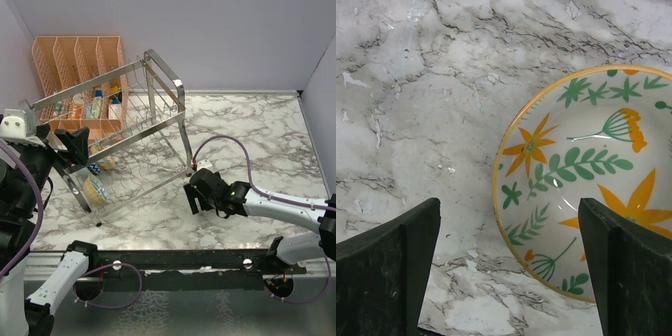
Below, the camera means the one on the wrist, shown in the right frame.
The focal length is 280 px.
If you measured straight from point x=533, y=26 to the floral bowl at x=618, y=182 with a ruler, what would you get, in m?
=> about 0.119 m
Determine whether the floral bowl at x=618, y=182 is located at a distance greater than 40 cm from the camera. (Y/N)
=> N
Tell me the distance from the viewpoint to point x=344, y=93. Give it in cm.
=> about 19.9 cm
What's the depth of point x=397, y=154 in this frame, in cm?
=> about 20.7 cm
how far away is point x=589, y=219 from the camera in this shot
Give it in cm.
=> about 12.7 cm
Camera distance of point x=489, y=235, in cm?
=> about 21.7 cm
